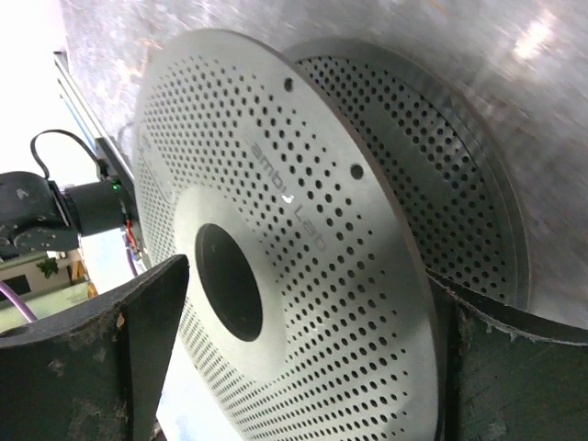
distance from camera to the dark grey perforated spool seen at (x=434, y=152)? Answer: About 132 millimeters
In this wrist-cam shot, is the dark grey perforated spool seen at (x=434, y=152) on the left or the right side of the fingers? Answer: Right
